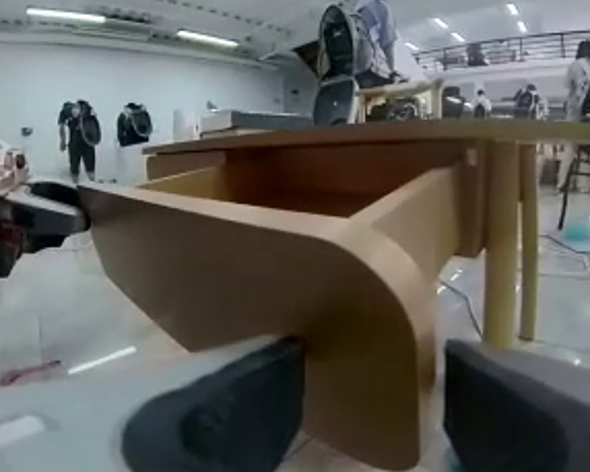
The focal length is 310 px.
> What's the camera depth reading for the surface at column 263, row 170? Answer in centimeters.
47.7 cm
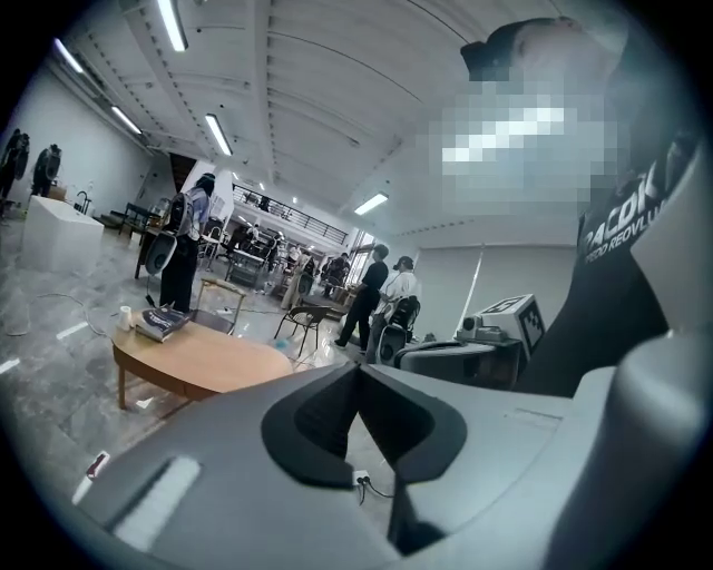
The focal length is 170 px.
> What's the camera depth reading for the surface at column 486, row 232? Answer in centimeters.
254.4 cm
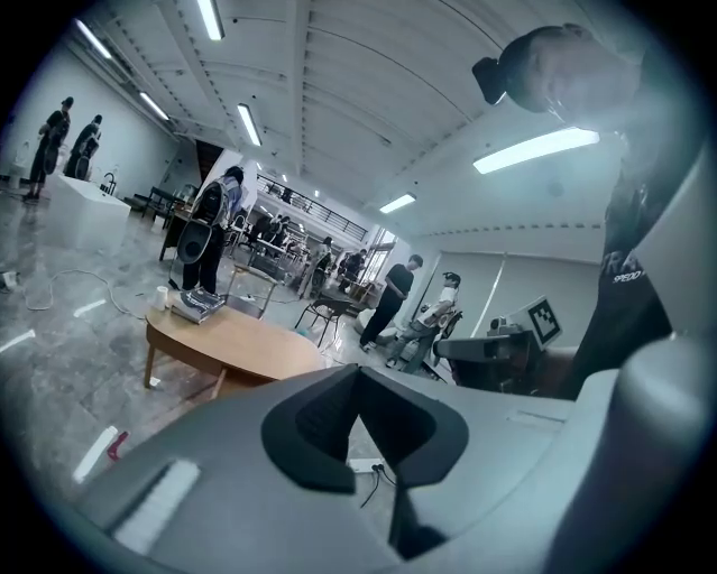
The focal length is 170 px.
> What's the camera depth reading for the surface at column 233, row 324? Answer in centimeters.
83.9 cm
